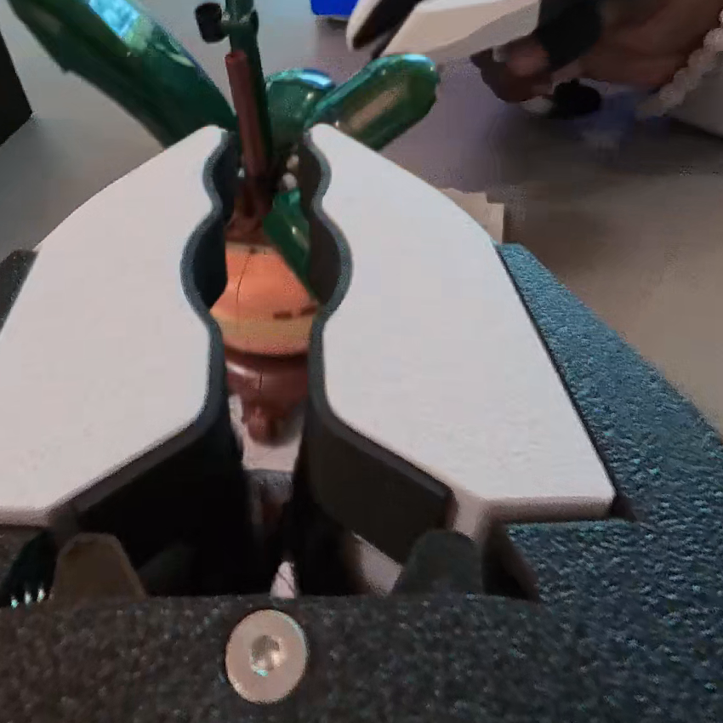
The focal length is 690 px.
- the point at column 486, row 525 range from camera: 0.071 m
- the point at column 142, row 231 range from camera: 0.093 m
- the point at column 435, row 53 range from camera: 0.216 m
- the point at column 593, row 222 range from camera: 0.304 m
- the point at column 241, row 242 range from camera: 0.200 m
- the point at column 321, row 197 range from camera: 0.102 m
